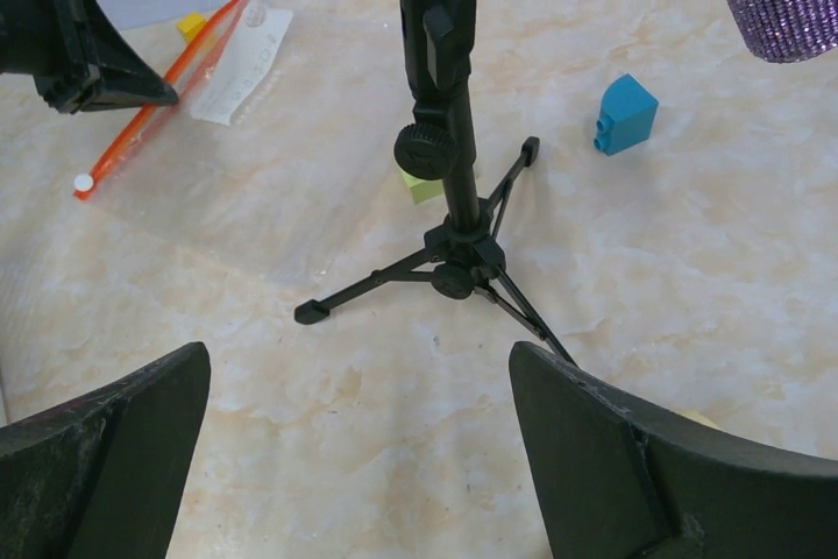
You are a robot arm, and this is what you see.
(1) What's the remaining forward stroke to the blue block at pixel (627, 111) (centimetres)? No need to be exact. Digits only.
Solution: 20
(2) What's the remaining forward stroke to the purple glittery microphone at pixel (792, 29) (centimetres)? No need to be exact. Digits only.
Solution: 9
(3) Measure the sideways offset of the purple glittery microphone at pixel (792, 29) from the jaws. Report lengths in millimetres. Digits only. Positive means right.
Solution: 145
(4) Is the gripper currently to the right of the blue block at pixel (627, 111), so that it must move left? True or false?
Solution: false
